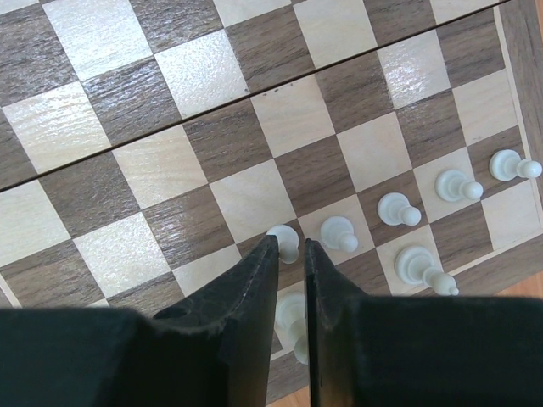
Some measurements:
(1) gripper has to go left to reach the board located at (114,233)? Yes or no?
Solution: Yes.
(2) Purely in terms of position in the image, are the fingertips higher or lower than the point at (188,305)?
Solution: Higher.
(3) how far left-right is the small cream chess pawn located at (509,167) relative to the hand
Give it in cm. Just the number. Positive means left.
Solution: -10.7
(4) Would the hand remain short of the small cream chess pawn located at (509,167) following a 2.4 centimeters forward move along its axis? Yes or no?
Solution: Yes.
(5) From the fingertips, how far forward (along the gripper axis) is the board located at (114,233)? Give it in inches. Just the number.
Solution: 0.3
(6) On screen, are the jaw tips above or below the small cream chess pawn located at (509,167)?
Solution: Below.
